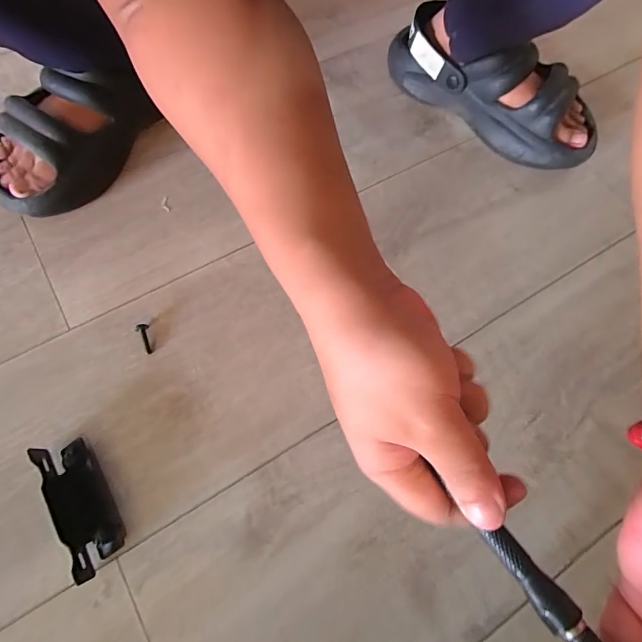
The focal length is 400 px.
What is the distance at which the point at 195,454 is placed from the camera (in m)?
0.34

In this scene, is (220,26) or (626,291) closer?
(220,26)

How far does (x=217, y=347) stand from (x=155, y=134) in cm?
26.6

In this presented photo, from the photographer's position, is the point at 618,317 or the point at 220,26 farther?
the point at 618,317

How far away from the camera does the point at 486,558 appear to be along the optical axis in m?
0.33

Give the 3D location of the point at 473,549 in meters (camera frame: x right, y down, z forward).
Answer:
(0.126, 0.188, 0.327)

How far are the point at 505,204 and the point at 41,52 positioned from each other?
475 mm

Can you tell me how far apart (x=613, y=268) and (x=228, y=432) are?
0.44 metres

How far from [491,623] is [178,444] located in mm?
290

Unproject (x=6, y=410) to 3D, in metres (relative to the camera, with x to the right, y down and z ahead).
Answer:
(-0.278, 0.079, 0.351)

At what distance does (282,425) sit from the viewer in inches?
13.99

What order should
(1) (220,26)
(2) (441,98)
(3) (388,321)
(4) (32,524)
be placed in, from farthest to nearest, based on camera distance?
(2) (441,98)
(4) (32,524)
(1) (220,26)
(3) (388,321)

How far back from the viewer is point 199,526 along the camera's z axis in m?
0.32

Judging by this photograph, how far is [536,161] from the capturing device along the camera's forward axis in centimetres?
45.7

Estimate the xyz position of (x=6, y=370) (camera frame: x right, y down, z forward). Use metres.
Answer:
(-0.286, 0.045, 0.361)

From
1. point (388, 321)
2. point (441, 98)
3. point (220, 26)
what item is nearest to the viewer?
point (388, 321)

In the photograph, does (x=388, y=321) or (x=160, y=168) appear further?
(x=160, y=168)

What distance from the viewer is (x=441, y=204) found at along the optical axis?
450 millimetres

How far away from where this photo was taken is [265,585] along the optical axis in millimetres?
309

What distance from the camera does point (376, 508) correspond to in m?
0.34

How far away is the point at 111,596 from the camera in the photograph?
303 mm

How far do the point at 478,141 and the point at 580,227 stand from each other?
0.518ft

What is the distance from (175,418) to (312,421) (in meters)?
0.12
